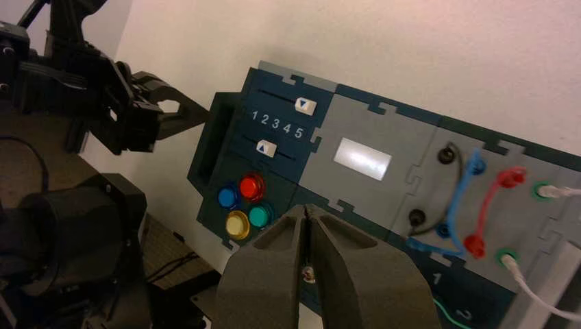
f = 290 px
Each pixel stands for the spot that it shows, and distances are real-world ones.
1. Say how far point (212,296) is from point (354,234). A rough figure will do. Say it as you would aloud.
Fifty-five centimetres.
2. Say how far point (409,107) is from point (114,266). A rough figure will do. Say it as you would aloud.
Forty-one centimetres.
3. Say how far point (61,86) is from point (27,92). A rough figure will do. Say it as you would aloud.
Two centimetres.
4. Need depth of point (532,225) from the camera. A rough figure will do. Say it as you would aloud.
Twenty-one centimetres.
